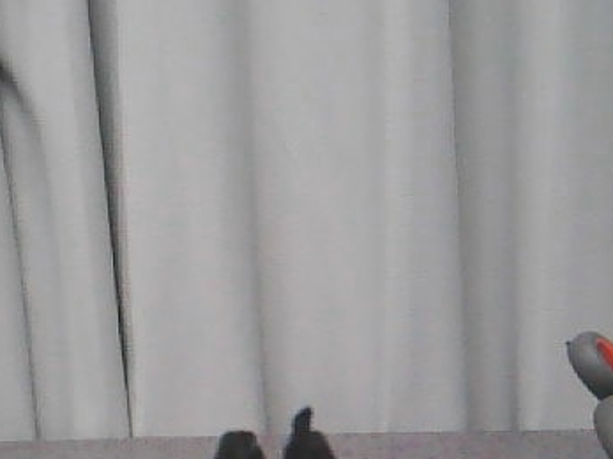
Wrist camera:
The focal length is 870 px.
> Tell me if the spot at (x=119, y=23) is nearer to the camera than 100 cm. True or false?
True.
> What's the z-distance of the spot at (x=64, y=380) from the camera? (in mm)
665 mm.
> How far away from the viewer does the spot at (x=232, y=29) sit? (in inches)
25.6 in.
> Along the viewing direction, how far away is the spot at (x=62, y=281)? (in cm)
65.0 cm.
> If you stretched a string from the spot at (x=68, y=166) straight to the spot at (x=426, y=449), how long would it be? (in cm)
33.7 cm.
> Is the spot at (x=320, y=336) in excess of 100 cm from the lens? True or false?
False.
